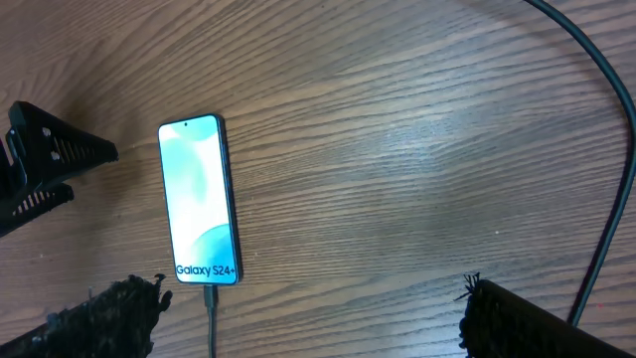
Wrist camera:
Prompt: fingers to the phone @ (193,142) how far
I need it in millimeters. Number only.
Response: 242

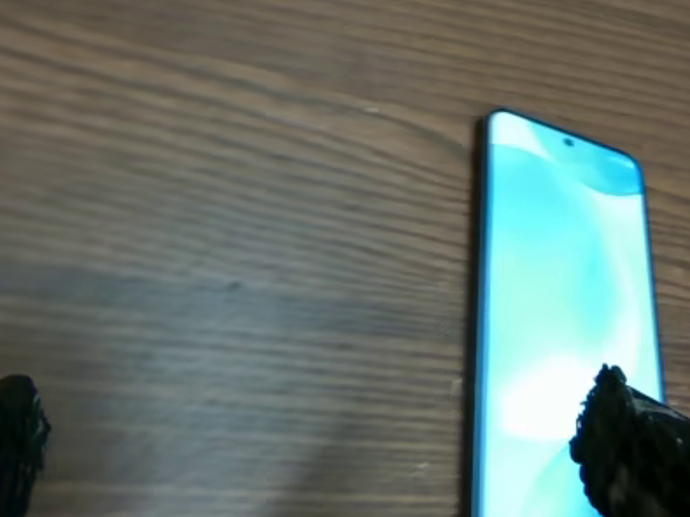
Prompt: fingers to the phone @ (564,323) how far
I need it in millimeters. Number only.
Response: 126

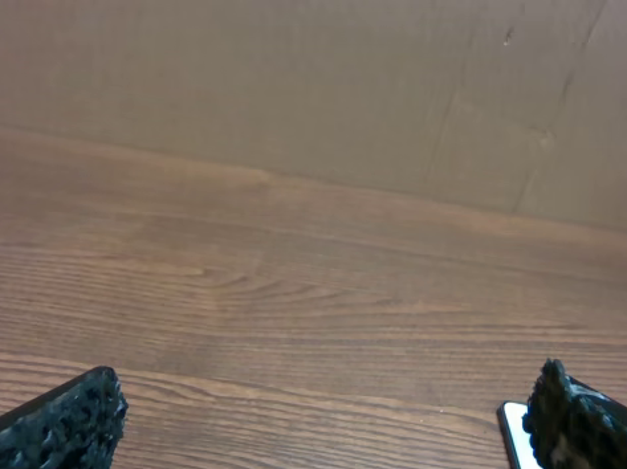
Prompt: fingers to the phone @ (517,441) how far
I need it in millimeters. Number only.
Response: 246

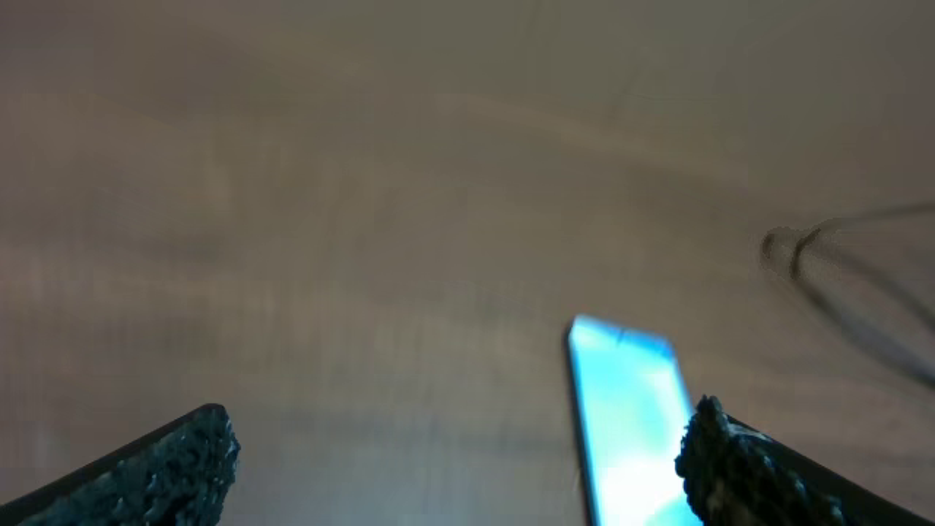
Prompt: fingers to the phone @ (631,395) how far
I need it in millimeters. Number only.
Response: 207

